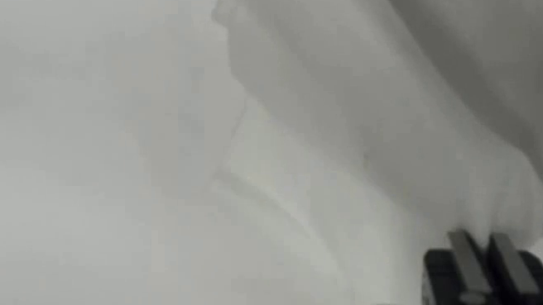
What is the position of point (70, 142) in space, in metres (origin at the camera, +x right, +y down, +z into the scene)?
(-0.107, -0.004, 0.351)

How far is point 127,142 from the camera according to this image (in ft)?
1.126

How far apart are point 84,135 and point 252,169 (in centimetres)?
9.3

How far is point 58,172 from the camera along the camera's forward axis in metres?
0.359

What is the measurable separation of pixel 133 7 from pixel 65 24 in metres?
0.038

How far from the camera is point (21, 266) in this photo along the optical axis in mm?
388

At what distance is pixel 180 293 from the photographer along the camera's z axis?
1.211 feet

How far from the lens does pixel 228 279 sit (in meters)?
0.359

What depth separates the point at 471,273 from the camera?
0.451 feet

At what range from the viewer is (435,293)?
0.134m

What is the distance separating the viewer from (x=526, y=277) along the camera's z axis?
0.439 feet

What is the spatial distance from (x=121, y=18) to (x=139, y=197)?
0.316ft

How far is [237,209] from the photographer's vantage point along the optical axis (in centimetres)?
34.1

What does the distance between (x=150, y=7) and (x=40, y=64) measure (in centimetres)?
6.9

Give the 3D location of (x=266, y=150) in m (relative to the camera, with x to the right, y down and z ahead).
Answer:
(-0.002, -0.001, 0.321)

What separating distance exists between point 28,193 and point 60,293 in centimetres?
6.7

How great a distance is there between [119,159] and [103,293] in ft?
0.300

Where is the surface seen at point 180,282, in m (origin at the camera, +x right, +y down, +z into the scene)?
(-0.053, 0.077, 0.366)
